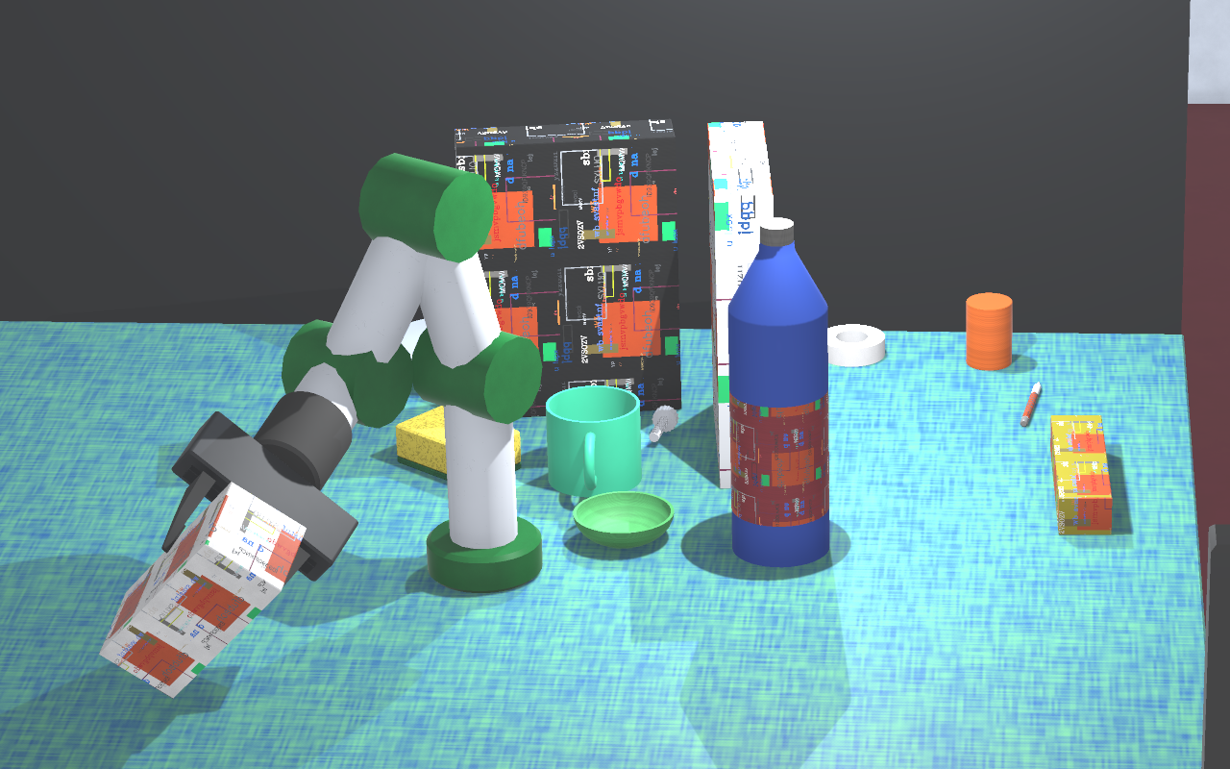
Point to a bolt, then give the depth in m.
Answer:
[663, 422], 3.952 m

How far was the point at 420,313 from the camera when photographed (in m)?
4.60

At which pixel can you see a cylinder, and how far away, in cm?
(989,332), 407.2 cm

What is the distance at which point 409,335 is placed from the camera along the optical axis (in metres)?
4.15

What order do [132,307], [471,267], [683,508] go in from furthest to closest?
[132,307]
[683,508]
[471,267]

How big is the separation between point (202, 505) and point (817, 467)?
59.4 centimetres

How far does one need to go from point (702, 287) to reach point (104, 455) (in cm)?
85.8

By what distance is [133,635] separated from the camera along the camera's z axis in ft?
11.15

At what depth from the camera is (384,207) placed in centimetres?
349.4

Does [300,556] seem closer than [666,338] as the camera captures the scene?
Yes

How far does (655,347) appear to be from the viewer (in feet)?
13.10

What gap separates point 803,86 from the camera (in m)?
4.46

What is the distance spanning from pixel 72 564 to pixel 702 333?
2.552 feet

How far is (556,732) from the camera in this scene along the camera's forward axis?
11.159 ft

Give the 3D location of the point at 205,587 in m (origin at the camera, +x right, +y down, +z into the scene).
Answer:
(-0.331, 0.164, 3.334)

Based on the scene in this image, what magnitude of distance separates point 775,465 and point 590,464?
215mm

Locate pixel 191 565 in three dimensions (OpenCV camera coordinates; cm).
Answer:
(-34.1, 14.6, 331.8)

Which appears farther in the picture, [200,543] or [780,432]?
[780,432]

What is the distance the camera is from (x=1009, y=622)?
3567mm
